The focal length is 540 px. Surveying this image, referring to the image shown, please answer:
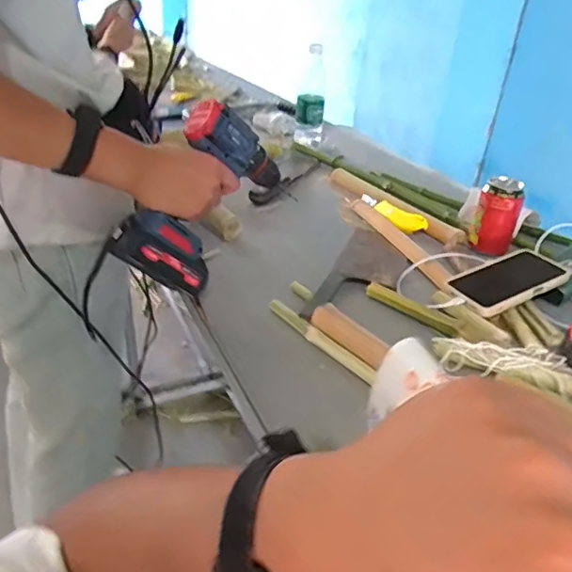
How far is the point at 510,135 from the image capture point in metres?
1.604

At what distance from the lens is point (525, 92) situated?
154.0 centimetres

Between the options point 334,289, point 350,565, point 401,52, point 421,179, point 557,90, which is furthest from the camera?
point 401,52

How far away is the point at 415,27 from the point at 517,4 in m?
0.299

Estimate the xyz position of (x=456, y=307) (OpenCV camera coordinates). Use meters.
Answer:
(0.220, 0.027, 0.693)

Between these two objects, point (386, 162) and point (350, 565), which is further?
point (386, 162)

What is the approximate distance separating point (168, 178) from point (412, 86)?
4.386 ft

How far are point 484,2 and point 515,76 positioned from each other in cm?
22.6

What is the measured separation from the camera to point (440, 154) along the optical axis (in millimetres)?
1721

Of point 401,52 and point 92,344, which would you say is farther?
point 401,52

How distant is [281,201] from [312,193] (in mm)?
92

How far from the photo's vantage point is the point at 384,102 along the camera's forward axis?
6.064 ft

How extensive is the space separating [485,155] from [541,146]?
7.07 inches

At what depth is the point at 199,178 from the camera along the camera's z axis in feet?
2.017

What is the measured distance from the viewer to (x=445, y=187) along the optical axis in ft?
3.722

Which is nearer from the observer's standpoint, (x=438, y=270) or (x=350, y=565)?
(x=350, y=565)

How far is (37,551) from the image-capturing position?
0.329 meters

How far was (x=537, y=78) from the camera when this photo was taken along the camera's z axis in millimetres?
1503

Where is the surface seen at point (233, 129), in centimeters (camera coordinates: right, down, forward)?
(-6.4, -19.1, 65.5)

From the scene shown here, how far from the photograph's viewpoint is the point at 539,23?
4.735 feet

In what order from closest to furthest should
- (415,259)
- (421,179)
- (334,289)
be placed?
(334,289) < (415,259) < (421,179)

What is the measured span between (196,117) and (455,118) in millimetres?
1240

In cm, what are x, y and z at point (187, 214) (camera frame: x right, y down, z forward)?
(-11.4, -8.2, 62.3)
